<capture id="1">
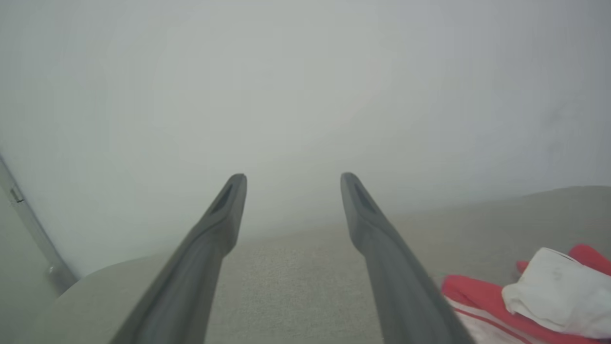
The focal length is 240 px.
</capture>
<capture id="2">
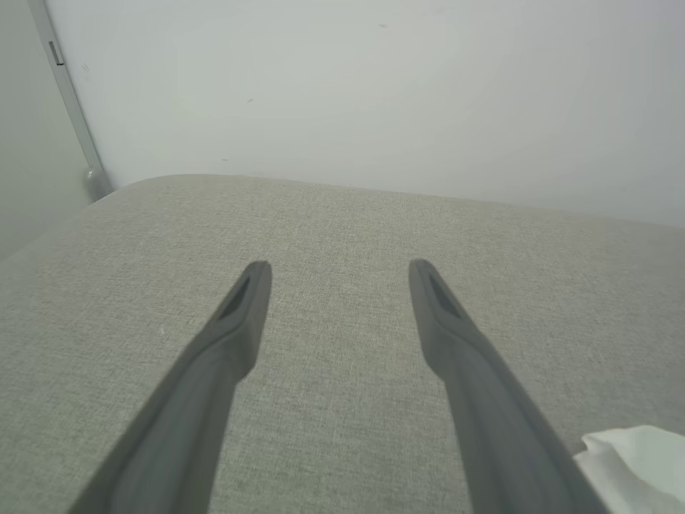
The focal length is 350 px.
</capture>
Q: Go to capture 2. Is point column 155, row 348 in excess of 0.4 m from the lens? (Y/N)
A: N
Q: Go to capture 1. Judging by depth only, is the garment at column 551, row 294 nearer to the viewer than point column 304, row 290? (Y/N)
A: Y
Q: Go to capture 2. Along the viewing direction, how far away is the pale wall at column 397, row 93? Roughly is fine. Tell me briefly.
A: Roughly 0.53 m.
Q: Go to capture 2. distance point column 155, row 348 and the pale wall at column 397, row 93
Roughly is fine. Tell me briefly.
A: Straight line: 0.48 m.
